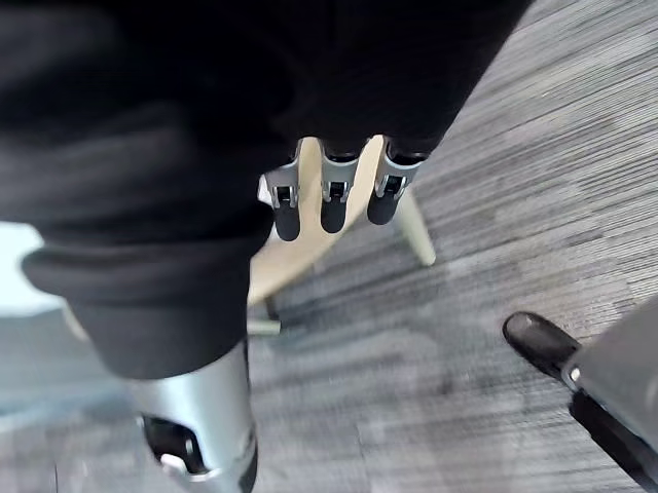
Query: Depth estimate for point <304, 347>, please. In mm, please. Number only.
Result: 657
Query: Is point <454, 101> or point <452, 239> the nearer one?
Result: point <454, 101>
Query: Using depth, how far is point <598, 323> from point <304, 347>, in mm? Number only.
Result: 509
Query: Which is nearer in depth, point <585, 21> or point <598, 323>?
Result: point <598, 323>
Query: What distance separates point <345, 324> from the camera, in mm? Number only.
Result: 632
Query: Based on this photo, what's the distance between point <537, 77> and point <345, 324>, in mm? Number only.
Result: 598
